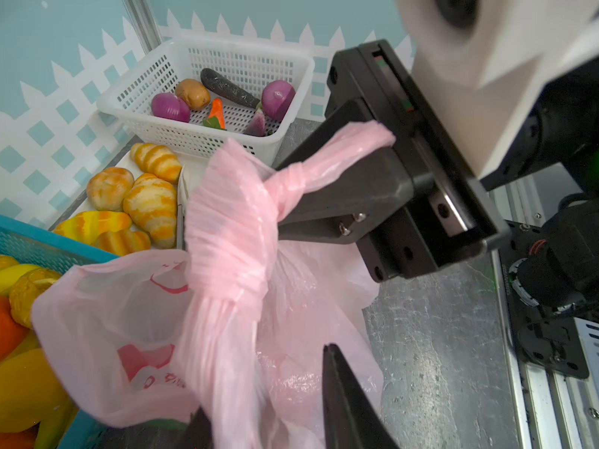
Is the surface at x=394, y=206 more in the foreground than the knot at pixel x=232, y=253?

No.

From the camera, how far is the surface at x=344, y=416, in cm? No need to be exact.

Estimated at 7 cm.

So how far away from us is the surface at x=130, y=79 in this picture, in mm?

Maybe 463 mm.

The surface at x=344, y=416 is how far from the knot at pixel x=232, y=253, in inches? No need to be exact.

roughly 2 in

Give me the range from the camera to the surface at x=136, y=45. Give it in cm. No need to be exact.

Its depth is about 53 cm.

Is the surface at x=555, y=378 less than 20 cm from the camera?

No.

